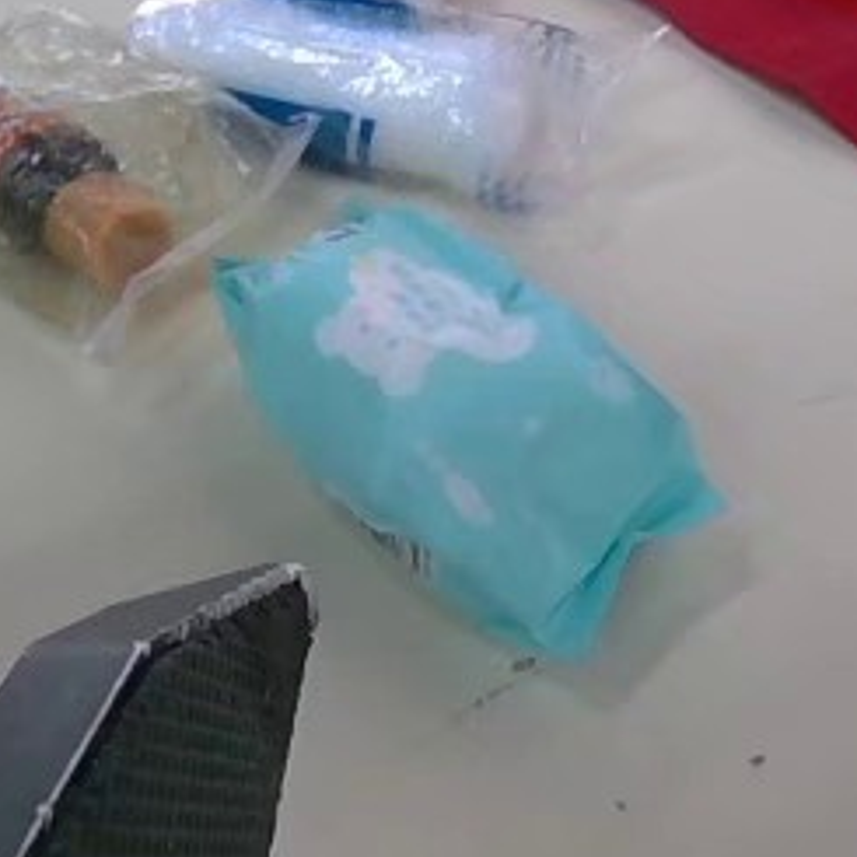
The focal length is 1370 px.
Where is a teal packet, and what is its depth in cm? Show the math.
Location: (438, 393)
Opposite edges: (299, 253), (622, 567)
Apparent size = sqrt((622 - 299)**2 + (567 - 253)**2) = 450 px
Real size ~ 7.5 cm
Depth = focal length * real size / apparent size = 1370 * 7.5 / 450 = 22.8 cm
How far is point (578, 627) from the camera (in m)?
0.20
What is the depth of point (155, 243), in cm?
26.8
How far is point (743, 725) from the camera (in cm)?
20.0
